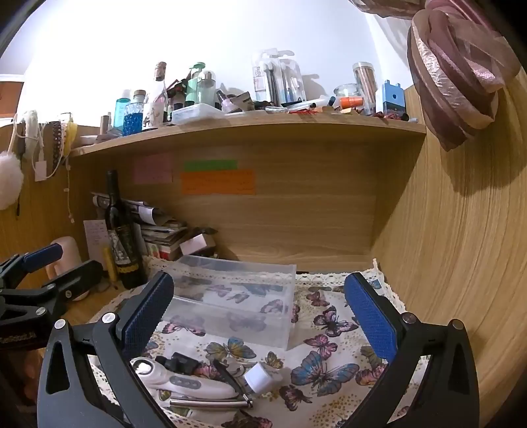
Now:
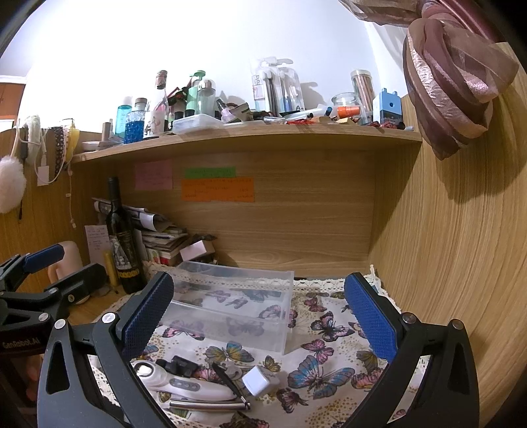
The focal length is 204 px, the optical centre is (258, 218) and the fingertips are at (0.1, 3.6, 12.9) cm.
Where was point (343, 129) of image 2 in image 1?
[347, 119]
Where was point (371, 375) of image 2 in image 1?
[375, 371]
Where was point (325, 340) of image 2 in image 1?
[328, 335]
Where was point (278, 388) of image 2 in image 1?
[281, 385]
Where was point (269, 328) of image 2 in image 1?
[271, 323]
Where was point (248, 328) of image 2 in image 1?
[249, 323]
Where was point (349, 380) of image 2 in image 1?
[353, 377]
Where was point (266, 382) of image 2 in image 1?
[269, 379]
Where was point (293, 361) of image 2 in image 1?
[296, 357]
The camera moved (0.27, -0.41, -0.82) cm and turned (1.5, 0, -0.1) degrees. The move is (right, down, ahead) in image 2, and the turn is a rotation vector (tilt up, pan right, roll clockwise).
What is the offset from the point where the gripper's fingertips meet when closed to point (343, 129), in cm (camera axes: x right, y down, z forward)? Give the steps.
In image 1: (347, 119)
Lens distortion: too large to triangulate
Depth ≈ 25.5 cm
Right of the camera ≈ 12.2 cm
Down from the camera ≈ -12.7 cm
From the fingertips = (right, down, depth) − fingertips = (12.2, -12.7, 25.5) − (0.1, 3.6, 12.9) = (12.1, -16.3, 12.6) cm
Between the fingers? no
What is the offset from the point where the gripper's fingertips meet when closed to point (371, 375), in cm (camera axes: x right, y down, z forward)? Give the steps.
In image 1: (375, 371)
Lens distortion: too large to triangulate
Depth ≈ 19.4 cm
Right of the camera ≈ 16.4 cm
Down from the camera ≈ 22.8 cm
From the fingertips = (right, down, depth) − fingertips = (16.4, 22.8, 19.4) − (0.1, 3.6, 12.9) = (16.3, 19.2, 6.5) cm
Between the fingers? no
